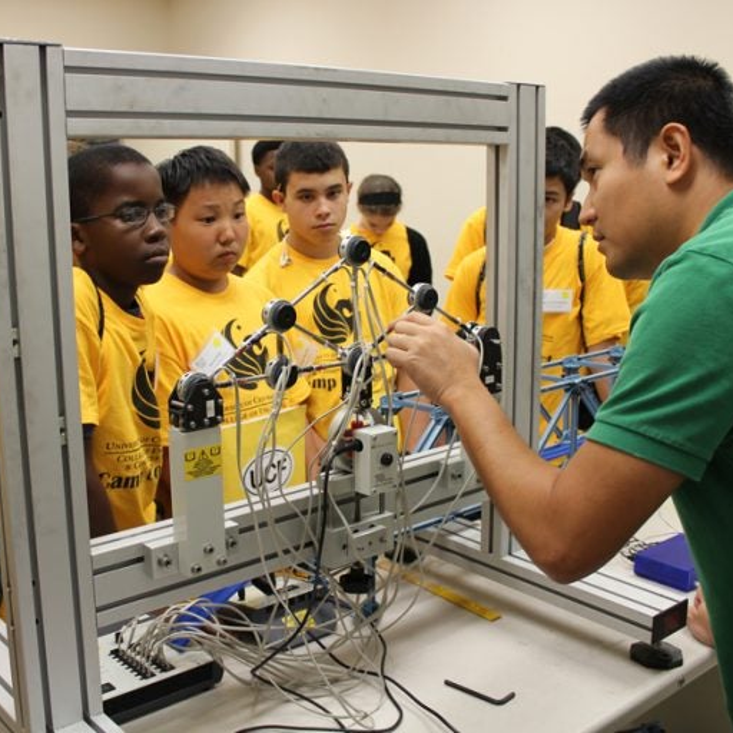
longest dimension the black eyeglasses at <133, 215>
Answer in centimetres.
Probably 14.9 cm.
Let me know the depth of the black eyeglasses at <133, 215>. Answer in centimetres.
196.4 cm or so.
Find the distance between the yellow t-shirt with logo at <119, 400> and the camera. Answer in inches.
That's 77.3 in.
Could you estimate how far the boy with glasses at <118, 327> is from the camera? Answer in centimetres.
Somewhere near 200.2 cm.
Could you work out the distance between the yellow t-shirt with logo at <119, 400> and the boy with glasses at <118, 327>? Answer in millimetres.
About 116 mm.
